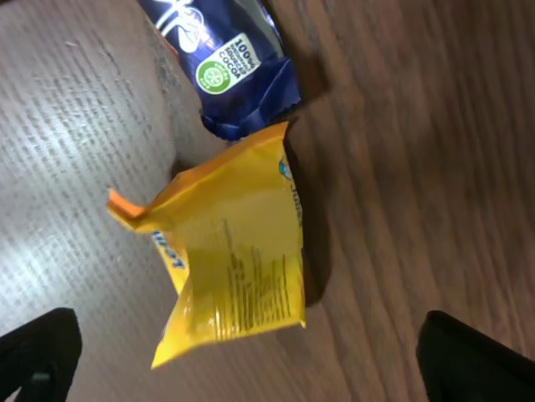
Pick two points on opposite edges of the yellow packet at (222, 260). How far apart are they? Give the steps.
Physical span ≈ 5.8 cm
Opposite edges: (197, 168), (244, 336)
Span in the image = √((244 − 197)² + (336 − 168)²) = 174 px
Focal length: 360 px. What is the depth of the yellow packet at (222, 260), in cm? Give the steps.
Distance = focal length × physical span / span in the image = 360 × 5.8 / 174 = 12.0 cm
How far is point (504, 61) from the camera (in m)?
0.12
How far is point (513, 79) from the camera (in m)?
0.13
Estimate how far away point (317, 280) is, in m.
0.15
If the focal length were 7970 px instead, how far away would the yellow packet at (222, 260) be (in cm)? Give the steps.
Distance = focal length × physical span / span in the image = 7970 × 5.8 / 174 = 265.7 cm
